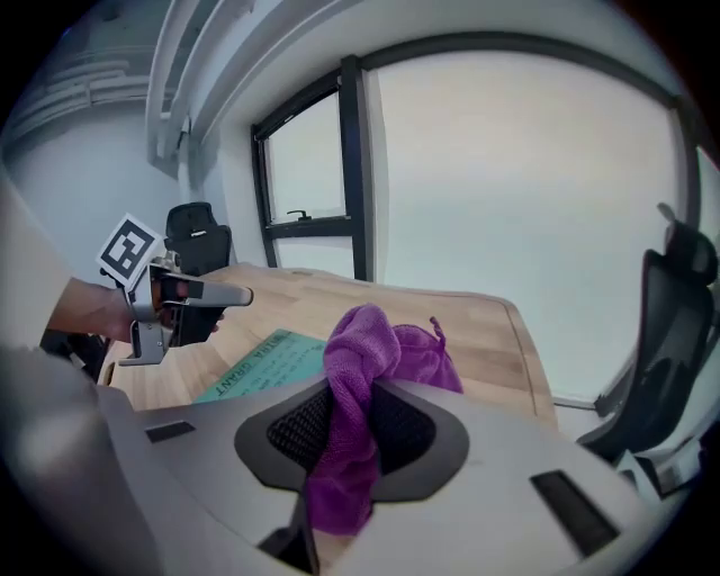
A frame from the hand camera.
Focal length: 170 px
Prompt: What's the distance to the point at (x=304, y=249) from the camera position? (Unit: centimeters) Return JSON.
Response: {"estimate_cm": 110.8}

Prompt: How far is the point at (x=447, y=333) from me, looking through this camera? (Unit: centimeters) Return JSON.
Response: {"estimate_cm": 27.3}

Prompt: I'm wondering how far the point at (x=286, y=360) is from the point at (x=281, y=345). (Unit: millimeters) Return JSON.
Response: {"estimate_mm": 32}

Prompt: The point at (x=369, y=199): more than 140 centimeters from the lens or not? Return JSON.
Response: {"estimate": false}

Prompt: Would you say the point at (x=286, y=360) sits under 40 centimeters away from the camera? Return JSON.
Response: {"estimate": true}

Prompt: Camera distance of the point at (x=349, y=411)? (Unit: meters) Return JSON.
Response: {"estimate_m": 0.082}

